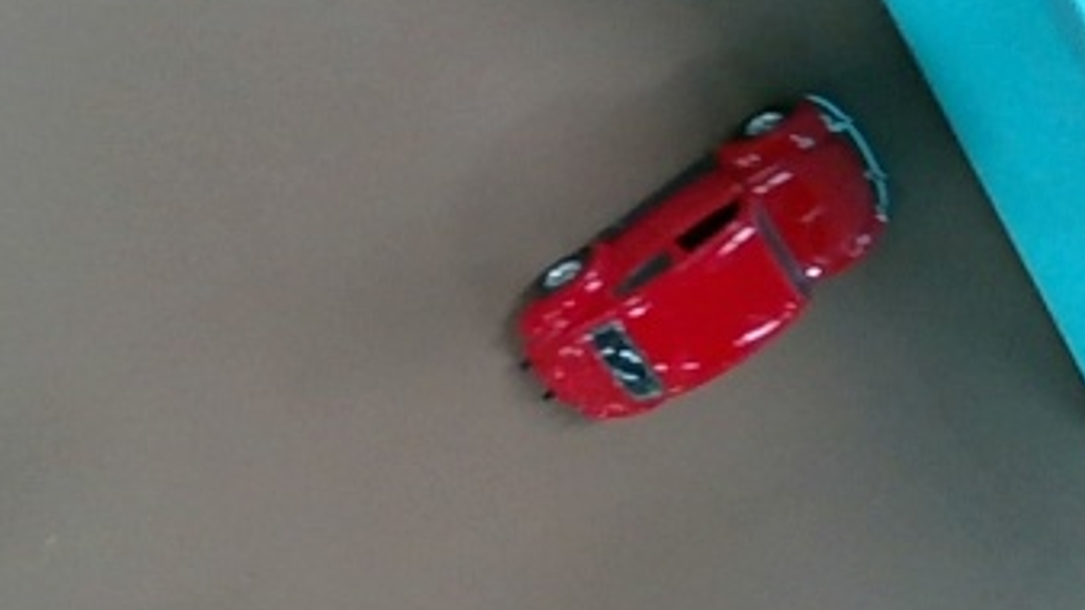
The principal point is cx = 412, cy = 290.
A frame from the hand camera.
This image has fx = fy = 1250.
Query: Please provide the camera-relative position of the car as an (x, y, z) triple in cm, using the convention x right, y down, z forward.
Result: (7.1, -0.1, 32.2)
